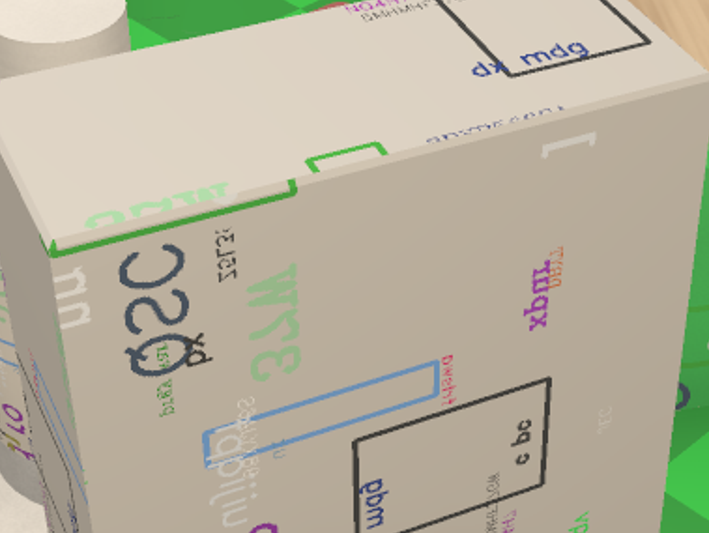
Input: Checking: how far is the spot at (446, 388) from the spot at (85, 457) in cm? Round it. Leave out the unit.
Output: 5
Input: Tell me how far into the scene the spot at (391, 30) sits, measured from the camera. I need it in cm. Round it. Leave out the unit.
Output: 24
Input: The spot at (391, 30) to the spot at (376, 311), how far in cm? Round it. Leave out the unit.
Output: 4
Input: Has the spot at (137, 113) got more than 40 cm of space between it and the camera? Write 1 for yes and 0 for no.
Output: 0
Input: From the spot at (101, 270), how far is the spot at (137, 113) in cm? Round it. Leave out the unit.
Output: 3
